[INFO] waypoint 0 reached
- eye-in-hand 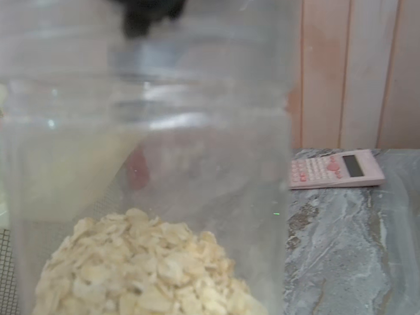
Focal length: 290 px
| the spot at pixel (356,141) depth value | 26.2 in |
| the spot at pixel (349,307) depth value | 13.6 in |
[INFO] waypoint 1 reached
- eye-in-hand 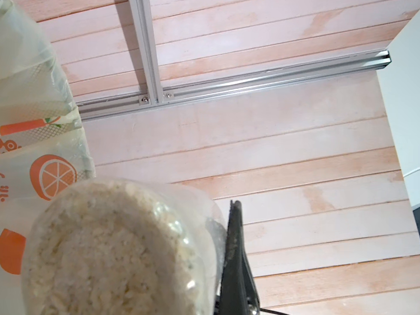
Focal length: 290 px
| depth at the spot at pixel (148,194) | 3.2 in |
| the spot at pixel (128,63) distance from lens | 24.4 in |
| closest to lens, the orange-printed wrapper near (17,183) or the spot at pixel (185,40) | the orange-printed wrapper near (17,183) |
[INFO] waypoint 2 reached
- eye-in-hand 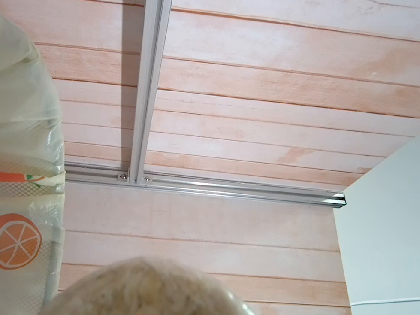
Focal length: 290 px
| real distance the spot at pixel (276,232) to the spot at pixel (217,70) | 18.4 in |
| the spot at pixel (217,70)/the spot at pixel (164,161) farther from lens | the spot at pixel (164,161) |
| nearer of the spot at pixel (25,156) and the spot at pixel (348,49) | the spot at pixel (25,156) |
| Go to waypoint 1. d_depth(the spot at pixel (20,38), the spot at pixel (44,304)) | 4.8 in |
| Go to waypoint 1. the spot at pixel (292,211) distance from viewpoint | 29.3 in |
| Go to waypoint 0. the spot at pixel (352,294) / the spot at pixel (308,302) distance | 1.9 in |
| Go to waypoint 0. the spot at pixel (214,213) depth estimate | 2.9 in |
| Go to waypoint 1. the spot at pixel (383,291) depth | 28.8 in |
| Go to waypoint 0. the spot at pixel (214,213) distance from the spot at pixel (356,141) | 26.0 in |
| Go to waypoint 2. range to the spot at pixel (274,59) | 19.0 in |
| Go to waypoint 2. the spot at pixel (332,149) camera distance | 27.8 in |
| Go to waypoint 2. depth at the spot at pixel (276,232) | 31.2 in |
